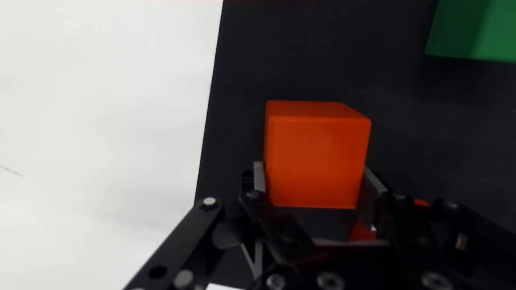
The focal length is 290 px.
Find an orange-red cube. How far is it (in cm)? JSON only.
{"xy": [318, 157], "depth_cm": 15.5}
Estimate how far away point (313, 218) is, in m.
0.269
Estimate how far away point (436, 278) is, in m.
0.075
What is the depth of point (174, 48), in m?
0.221
